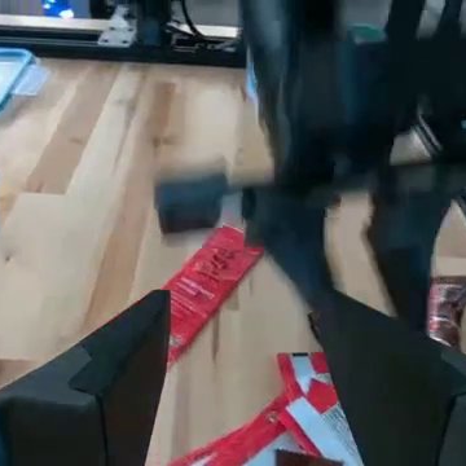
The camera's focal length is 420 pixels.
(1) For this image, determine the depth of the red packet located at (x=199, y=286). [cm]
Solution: 34.4 centimeters
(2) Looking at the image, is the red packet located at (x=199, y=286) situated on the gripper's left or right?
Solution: left
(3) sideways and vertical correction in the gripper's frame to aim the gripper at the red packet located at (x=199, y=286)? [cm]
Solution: 1.5 centimeters left, then 10.0 centimeters down
